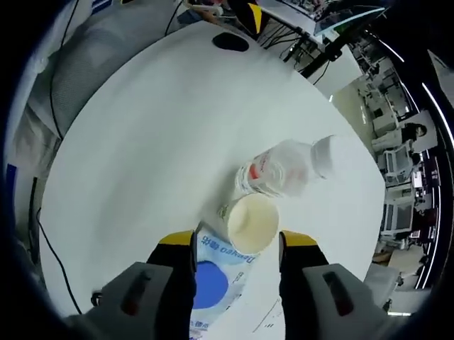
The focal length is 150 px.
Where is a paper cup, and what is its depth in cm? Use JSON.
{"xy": [250, 224], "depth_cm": 16.2}
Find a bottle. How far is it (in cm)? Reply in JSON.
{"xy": [279, 173], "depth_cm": 13.4}
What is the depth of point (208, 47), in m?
0.298
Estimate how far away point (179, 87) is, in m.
0.250
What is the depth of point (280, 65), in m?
0.371
